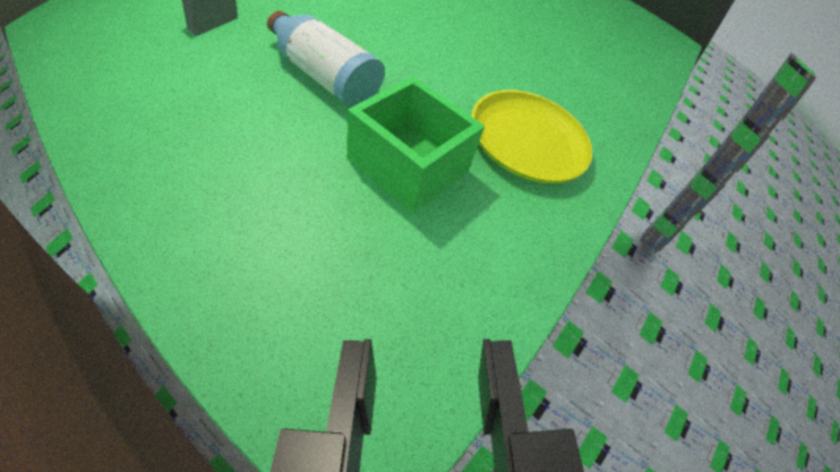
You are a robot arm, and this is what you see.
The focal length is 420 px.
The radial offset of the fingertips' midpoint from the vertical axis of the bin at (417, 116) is 0.242 meters.
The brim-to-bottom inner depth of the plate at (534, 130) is 0.015 meters.
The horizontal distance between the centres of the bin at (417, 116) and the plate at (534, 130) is 0.143 meters.
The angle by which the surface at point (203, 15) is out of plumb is 0 deg.
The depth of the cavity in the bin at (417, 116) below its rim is 0.053 meters.
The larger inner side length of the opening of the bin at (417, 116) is 0.073 meters.
